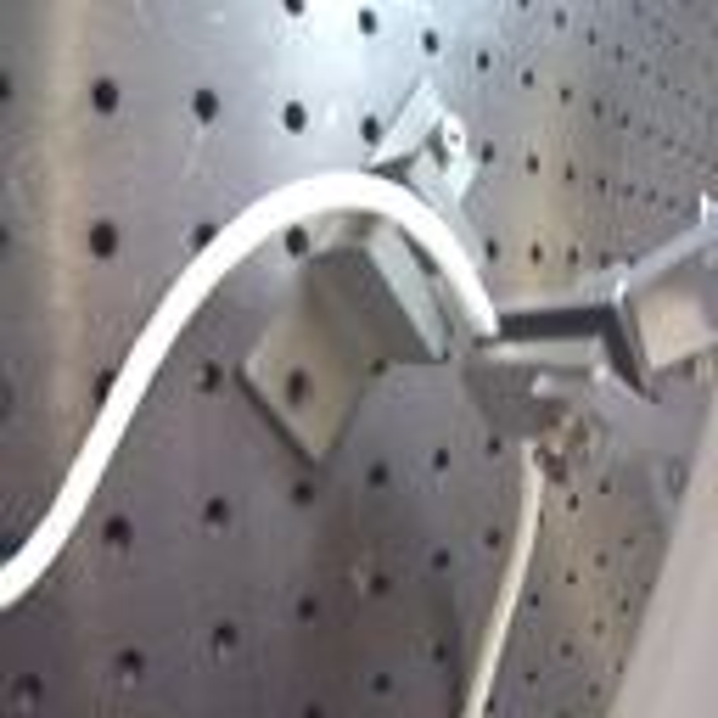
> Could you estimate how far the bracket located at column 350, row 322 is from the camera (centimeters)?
15.2
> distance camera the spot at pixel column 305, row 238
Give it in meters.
0.150
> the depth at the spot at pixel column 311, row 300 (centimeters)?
14.5
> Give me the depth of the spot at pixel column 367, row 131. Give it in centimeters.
16.8
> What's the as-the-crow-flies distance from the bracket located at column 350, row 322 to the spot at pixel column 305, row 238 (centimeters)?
2.0
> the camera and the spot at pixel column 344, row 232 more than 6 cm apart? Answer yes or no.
Yes
